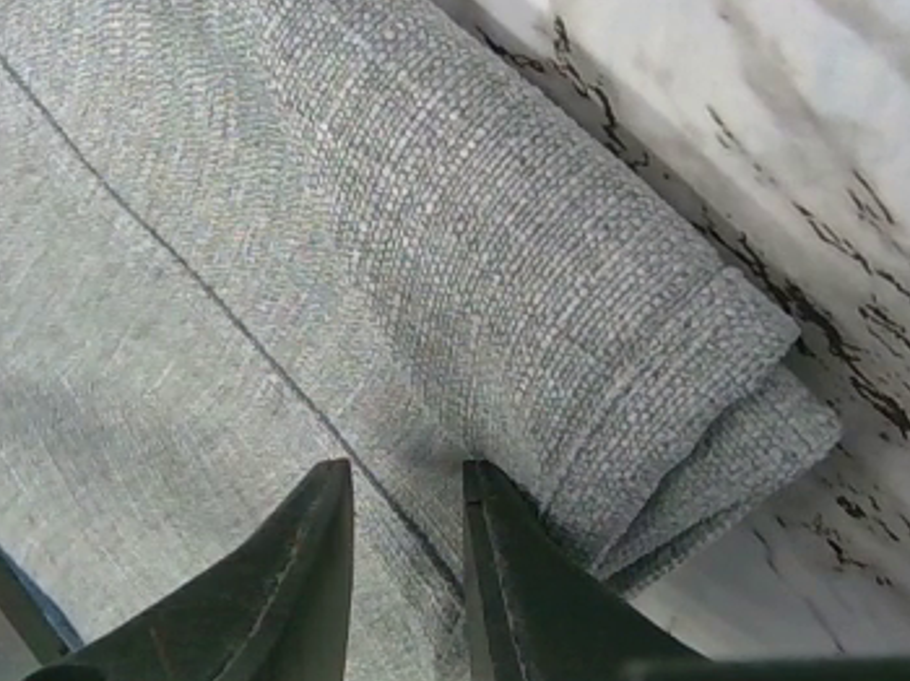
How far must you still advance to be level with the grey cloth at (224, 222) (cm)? Around 3.8 cm to go.
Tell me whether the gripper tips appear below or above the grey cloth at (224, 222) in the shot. The gripper tips appear below the grey cloth at (224, 222) in the shot.
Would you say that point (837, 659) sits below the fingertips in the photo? Yes.
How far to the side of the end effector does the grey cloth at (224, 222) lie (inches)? I'd say 1.1 in left.
